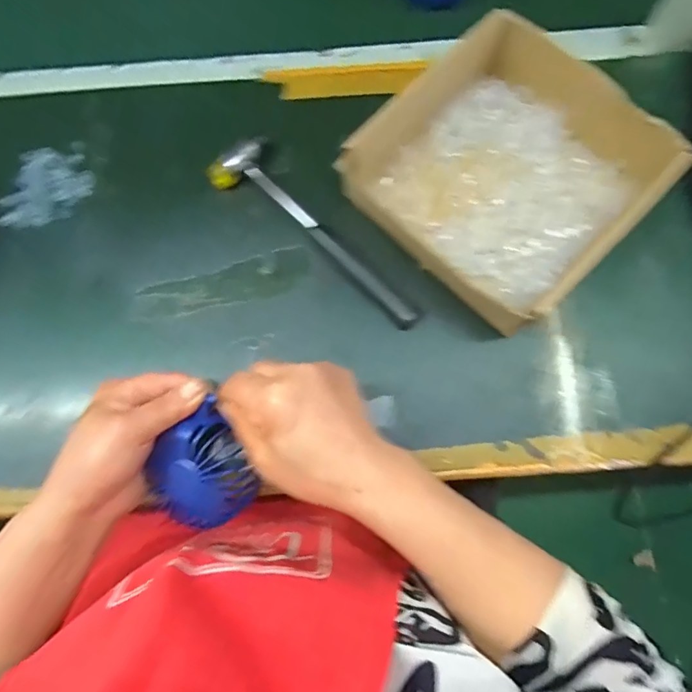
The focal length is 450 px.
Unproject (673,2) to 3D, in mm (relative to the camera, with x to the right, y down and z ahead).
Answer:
(317, -333, 424)

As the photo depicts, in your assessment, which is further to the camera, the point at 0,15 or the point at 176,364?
the point at 0,15

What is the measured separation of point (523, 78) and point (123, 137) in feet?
1.256

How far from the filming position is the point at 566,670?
249 millimetres

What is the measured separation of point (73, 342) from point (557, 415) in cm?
46.6

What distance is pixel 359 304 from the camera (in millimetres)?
417

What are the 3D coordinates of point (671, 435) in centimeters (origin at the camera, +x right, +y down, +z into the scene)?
(26.7, 7.3, 36.2)

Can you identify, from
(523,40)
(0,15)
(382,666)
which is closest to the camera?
(382,666)

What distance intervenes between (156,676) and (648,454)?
379mm

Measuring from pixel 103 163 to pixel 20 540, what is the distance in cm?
33.4

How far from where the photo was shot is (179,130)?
1.428 ft

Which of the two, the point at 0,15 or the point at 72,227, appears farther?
the point at 0,15

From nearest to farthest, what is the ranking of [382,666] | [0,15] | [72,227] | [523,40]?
[382,666] < [523,40] < [72,227] < [0,15]

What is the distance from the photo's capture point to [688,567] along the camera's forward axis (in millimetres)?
939

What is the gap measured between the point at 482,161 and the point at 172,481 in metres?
0.380

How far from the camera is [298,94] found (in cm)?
45.1

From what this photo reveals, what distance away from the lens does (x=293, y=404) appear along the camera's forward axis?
26.4 centimetres

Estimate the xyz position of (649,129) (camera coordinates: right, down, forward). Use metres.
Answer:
(0.247, -0.176, 0.357)

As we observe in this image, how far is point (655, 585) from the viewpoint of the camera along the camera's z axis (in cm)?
94.8

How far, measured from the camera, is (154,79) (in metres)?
0.470

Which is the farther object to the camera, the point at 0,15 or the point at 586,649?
the point at 0,15

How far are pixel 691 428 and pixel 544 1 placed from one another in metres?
0.477

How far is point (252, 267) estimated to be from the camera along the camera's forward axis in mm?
411
